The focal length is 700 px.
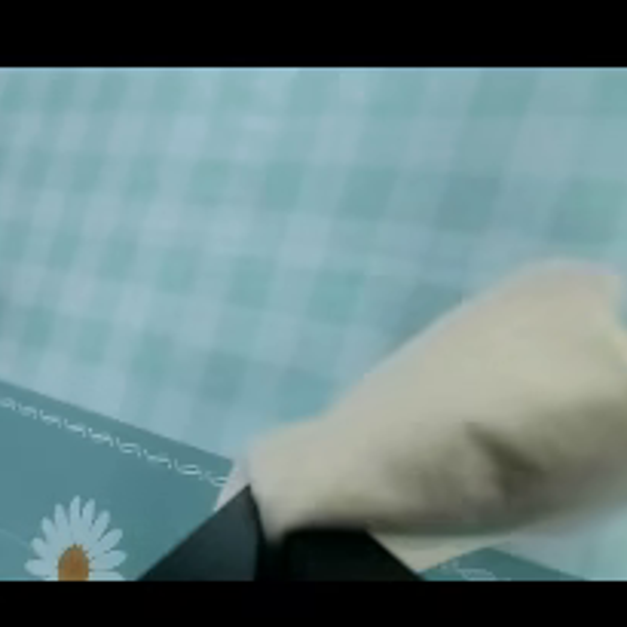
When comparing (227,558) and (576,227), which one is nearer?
(227,558)

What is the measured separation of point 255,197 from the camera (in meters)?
0.577

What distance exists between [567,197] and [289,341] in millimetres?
215

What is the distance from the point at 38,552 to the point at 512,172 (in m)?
0.506

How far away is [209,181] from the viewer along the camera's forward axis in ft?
1.982

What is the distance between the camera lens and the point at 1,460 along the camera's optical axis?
65.8cm

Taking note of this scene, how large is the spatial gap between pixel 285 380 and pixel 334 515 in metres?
0.373

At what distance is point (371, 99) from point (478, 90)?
0.267 ft

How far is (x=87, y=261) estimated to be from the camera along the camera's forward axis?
2.152ft

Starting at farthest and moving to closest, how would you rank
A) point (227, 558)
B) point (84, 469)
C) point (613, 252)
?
point (84, 469) → point (613, 252) → point (227, 558)

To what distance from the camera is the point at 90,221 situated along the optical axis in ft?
2.180

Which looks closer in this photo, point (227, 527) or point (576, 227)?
point (227, 527)

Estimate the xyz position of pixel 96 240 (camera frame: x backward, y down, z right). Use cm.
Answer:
(-65.6, -6.9, -20.5)

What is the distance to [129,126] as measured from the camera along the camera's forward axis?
26.04 inches

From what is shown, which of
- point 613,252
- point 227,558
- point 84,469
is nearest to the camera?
point 227,558

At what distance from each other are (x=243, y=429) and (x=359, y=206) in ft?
0.628

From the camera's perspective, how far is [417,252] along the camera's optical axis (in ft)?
1.638

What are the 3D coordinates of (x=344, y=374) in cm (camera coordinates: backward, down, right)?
(-50.7, 4.4, 2.2)

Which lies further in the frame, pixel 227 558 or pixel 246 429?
pixel 246 429

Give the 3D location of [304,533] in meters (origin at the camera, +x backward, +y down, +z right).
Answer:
(-0.155, 0.050, -0.002)

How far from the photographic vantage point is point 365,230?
52.2 centimetres

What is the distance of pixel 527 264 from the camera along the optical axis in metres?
0.459

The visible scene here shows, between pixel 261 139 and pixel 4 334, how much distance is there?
333mm
